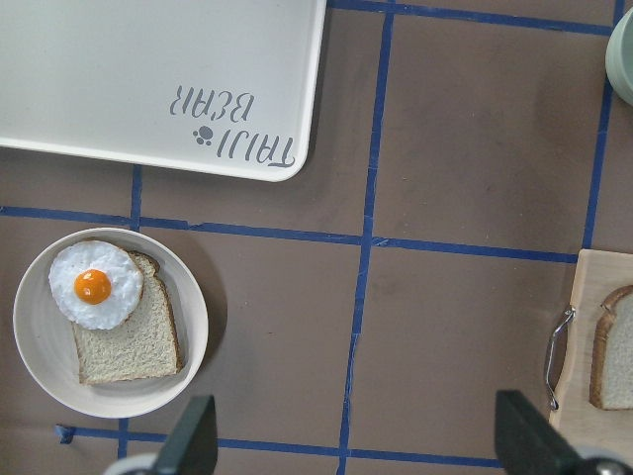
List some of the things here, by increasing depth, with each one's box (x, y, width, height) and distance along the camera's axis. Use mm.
fried egg: [48, 240, 94, 90]; 454 mm
white tray: [0, 0, 325, 181]; 468 mm
bread slice: [72, 251, 111, 134]; 476 mm
white bowl: [13, 228, 196, 190]; 480 mm
wooden cutting board: [550, 249, 83, 216]; 482 mm
bread slice: [589, 285, 44, 125]; 483 mm

